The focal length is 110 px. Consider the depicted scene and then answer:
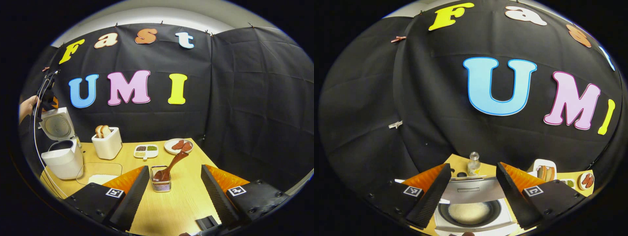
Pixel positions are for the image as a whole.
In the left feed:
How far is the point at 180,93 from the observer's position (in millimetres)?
917

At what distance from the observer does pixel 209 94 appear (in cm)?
97.9

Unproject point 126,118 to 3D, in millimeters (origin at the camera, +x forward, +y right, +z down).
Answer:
(867, -264, 7)

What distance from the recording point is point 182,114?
3.155 feet

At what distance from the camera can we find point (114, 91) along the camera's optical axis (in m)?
0.80

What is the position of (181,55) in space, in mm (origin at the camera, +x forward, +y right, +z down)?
(838, 214, -696)

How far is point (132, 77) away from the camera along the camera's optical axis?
799 mm

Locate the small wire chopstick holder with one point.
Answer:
(161, 183)

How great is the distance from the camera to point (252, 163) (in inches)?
19.46

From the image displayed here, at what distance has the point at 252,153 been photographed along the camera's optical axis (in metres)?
0.52

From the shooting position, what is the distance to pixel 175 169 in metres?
0.46

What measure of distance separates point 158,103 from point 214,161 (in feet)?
2.88

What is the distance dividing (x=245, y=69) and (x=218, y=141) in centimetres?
82.7

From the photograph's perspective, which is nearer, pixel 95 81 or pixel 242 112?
pixel 242 112

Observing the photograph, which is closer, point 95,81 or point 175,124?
point 95,81

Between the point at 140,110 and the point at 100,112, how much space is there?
35.8cm

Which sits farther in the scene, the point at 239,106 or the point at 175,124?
the point at 175,124

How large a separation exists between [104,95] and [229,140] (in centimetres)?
116.8
